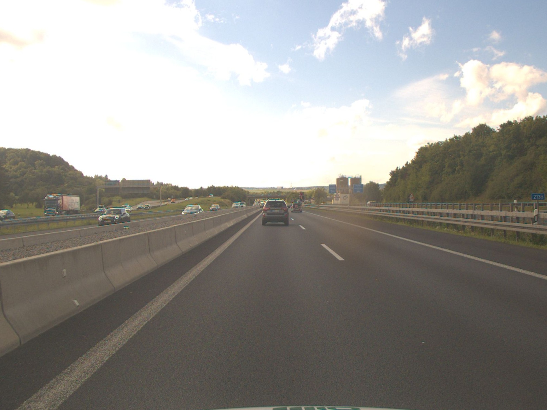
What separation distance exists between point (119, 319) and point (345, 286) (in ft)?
14.6

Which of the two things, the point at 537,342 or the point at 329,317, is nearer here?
the point at 537,342

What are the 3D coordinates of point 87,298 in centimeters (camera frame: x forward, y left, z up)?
(804, 269, -129)

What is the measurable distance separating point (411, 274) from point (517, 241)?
11.4 meters

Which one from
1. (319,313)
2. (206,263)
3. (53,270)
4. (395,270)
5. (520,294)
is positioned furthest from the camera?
(206,263)

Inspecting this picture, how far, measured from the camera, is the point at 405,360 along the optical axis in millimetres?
5459

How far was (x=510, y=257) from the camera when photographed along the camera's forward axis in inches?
613

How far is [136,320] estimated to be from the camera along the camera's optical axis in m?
7.29

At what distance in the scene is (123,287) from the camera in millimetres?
9849

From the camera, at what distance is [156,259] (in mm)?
13066

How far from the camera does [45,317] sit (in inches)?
259

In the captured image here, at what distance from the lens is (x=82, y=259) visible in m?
8.35

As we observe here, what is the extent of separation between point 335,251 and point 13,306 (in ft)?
40.6

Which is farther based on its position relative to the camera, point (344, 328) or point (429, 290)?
point (429, 290)

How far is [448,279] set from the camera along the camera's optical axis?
11141mm

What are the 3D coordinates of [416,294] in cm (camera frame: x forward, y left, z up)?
(924, -241, -143)

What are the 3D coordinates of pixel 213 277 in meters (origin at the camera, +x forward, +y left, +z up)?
(11.51, 1.25, -1.44)

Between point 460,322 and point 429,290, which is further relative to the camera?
point 429,290

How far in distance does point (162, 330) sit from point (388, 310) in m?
3.26

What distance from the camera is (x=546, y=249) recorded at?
58.5 feet

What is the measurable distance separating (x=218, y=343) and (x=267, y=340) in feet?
1.83

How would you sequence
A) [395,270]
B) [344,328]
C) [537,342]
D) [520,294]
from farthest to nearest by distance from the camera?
1. [395,270]
2. [520,294]
3. [344,328]
4. [537,342]

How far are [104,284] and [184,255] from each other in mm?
7105
